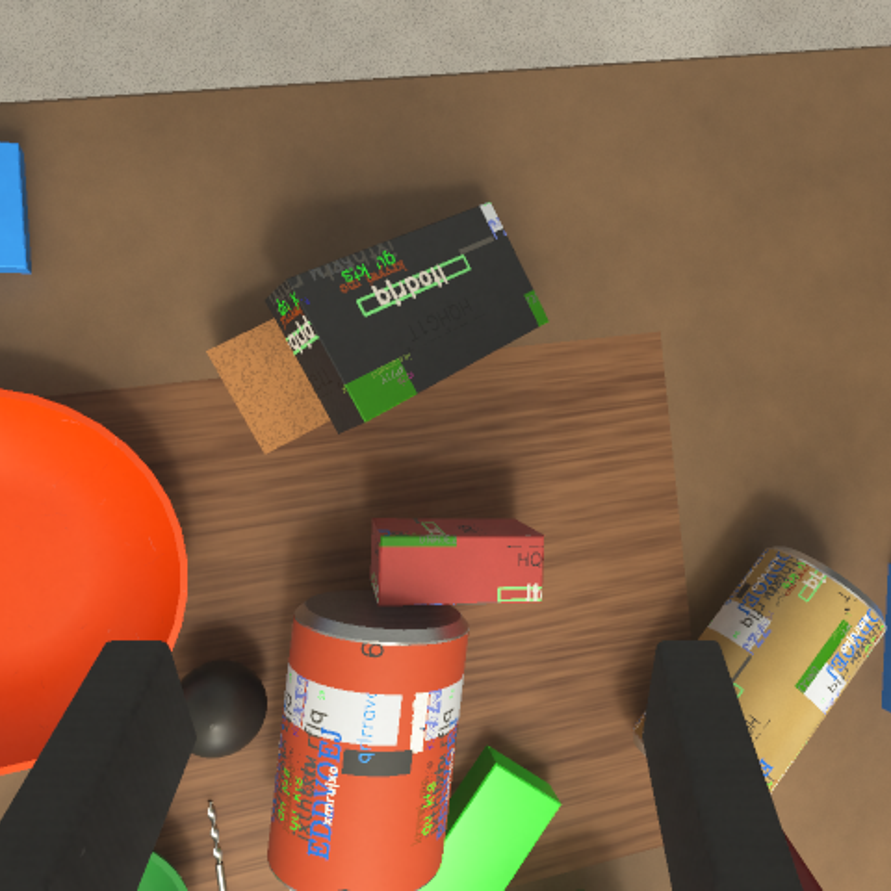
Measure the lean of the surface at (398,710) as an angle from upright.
81°
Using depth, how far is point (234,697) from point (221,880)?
10 centimetres
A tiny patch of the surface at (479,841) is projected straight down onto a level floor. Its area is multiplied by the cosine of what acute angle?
0°
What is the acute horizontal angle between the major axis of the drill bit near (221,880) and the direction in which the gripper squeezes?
83°
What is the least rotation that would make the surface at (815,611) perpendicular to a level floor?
59°
